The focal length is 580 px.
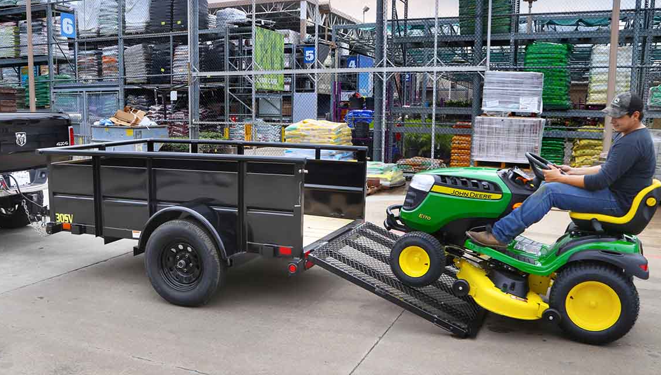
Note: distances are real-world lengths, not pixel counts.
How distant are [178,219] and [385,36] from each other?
9.57 m

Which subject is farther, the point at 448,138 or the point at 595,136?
the point at 448,138

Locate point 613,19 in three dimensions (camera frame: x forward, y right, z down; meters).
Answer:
(9.97, 4.89, -2.90)

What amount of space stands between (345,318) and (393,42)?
11.2m

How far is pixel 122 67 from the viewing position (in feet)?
62.1

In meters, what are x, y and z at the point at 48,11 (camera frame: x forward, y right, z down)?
(20.44, -9.96, -6.19)

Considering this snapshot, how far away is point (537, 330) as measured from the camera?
5.01 metres

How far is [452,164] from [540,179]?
8.91 meters

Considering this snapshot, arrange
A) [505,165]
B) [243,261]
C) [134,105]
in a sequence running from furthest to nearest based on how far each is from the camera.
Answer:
[134,105] → [505,165] → [243,261]

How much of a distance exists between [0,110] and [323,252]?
7488 millimetres

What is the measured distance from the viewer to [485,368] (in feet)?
13.9

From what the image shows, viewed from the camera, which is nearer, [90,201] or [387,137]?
[90,201]

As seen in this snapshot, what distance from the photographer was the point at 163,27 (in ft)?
62.1

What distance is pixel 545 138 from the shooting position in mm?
13350

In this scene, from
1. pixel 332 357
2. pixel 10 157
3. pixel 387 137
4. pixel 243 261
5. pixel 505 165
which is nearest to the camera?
pixel 332 357

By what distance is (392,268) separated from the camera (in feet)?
16.7

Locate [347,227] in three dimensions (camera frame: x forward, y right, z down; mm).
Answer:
(6121, 179, 428)

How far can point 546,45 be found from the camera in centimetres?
1293

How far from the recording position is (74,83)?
2055cm

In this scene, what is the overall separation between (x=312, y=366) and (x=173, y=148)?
864cm

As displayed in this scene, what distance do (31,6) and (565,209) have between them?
20821 mm

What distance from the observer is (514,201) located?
4.90 meters
